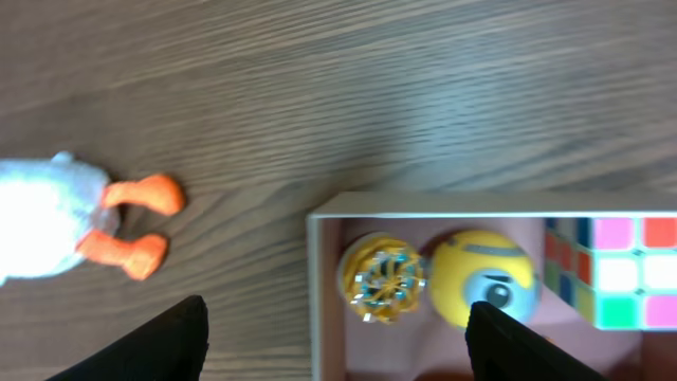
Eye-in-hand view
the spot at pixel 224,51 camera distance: 0.239 meters
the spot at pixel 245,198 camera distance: 0.245 meters
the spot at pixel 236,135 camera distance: 0.242 meters
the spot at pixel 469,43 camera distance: 0.214 meters
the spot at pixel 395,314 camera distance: 0.203 meters
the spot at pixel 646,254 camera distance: 0.157 meters
